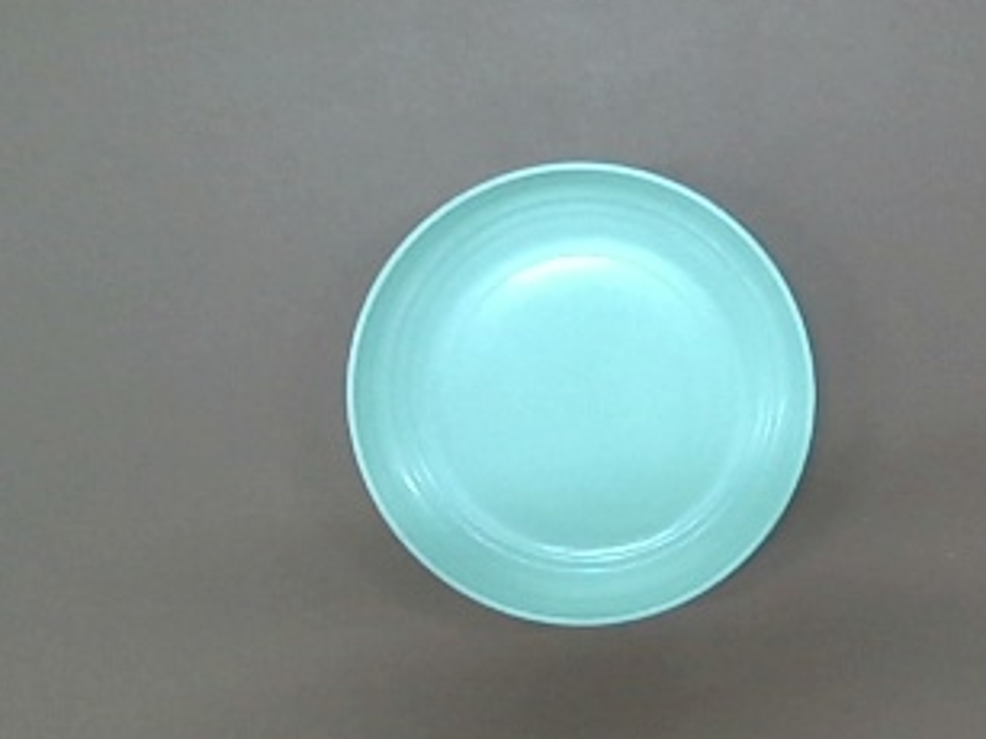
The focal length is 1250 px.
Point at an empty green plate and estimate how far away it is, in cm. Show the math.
Pixel: (579, 396)
Edge pixels: (348, 395), (814, 395)
Size in the image = 814 − 348 = 466 px
Actual size ≈ 19.8 cm
Depth = focal length × actual size ÷ size in the image = 1250 × 19.8 ÷ 466 = 53.1 cm
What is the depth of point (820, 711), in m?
0.576
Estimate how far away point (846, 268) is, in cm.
55.0
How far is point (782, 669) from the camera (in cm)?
57.3
